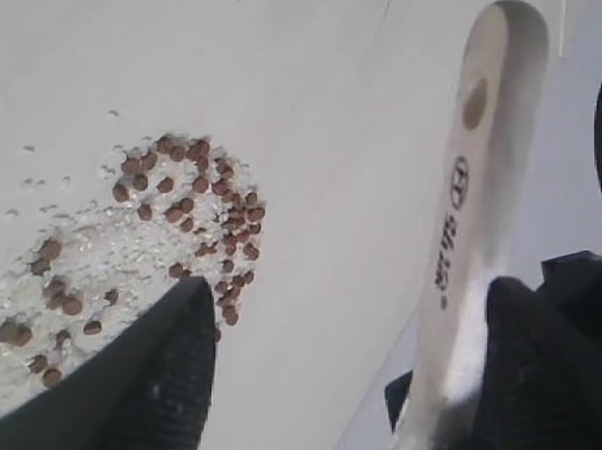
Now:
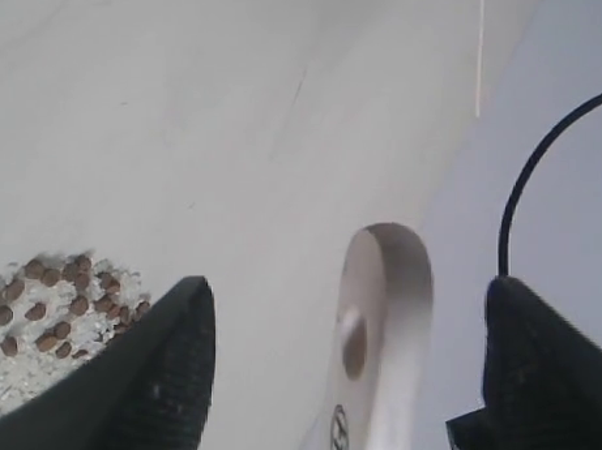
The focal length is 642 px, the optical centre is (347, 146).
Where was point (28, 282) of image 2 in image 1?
[159, 156]
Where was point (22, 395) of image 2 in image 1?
[154, 261]
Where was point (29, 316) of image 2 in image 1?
[160, 188]
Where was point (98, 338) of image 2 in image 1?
[215, 218]
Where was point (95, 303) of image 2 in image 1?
[213, 185]
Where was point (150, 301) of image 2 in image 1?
[258, 193]
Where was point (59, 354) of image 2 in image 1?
[183, 227]
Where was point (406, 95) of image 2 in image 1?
hidden
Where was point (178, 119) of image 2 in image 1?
[282, 20]
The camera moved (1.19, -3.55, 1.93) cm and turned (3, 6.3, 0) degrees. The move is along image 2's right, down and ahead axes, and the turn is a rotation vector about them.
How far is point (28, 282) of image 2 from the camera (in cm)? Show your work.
In image 1: (159, 156)
Lens distortion: small
With the camera's turn undone = (159, 156) rotated by (-3, -6.3, 0) degrees = (79, 191)
Shift in y = 191 - 282 = -91 px
Pixels from centre = 191 - 146 = 45 px
Depth = (focal length * move down - pixels from centre * move ahead) / shift = (642 * (-3.55) - 45 * 1.93) / (-91) = (-2279.1 - 86.85) / (-91) = -2365.95 / (-91) = 26.0 cm
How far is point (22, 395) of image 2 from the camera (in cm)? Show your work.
In image 1: (154, 261)
Lens distortion: small
With the camera's turn undone = (154, 261) rotated by (-3, -6.3, 0) degrees = (71, 302)
Shift in y = 302 - 395 = -93 px
Pixels from centre = 302 - 146 = 156 px
Depth = (focal length * move down - pixels from centre * move ahead) / shift = (642 * (-3.55) - 156 * 1.93) / (-93) = (-2279.1 - 301.08) / (-93) = -2580.18 / (-93) = 27.7 cm
